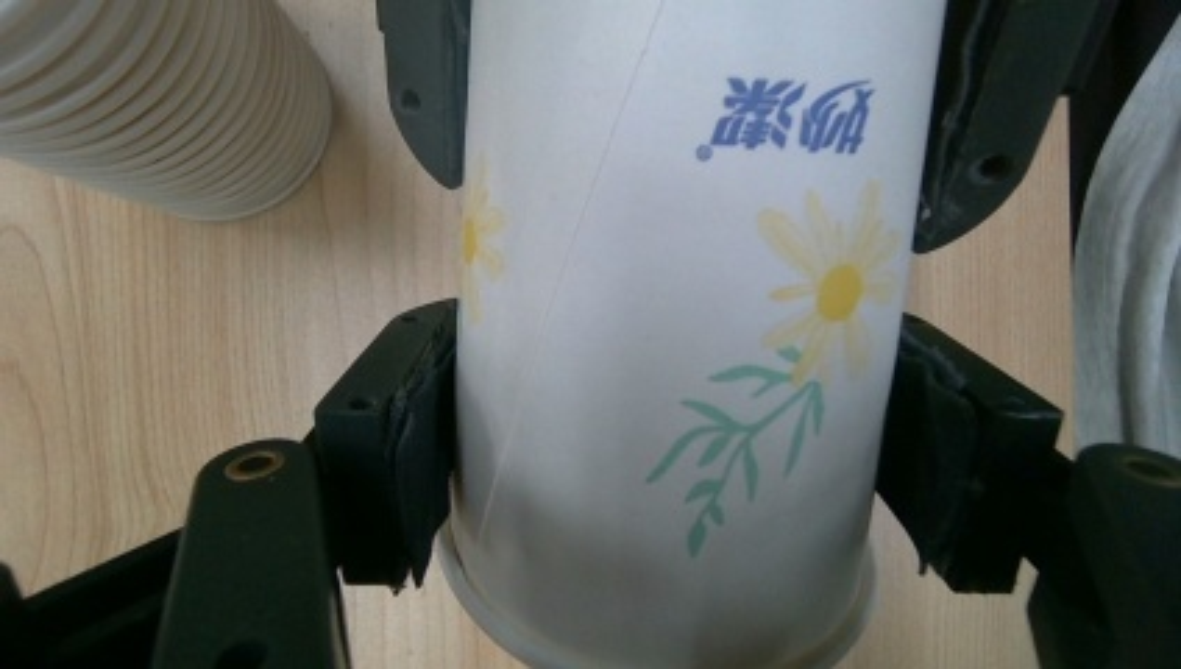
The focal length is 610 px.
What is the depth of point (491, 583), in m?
0.07
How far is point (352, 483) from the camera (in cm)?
5.9
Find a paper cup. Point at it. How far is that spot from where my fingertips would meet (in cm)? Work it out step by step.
Where the fingertips would meet: at (645, 368), depth ≈ 11.2 cm
Paper cup: at (700, 132), depth ≈ 5.0 cm
Ahead = object depth - fingertip depth = 5.0 - 11.2 = -6.2 cm
Right of the fingertips ≈ -0.1 cm
Down from the fingertips ≈ -2.3 cm
Total distance = sqrt(ahead^2 + right^2 + down^2) = sqrt((-6.2)^2 + (-0.1)^2 + (-2.3)^2) = 6.6 cm
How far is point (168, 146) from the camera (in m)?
0.14
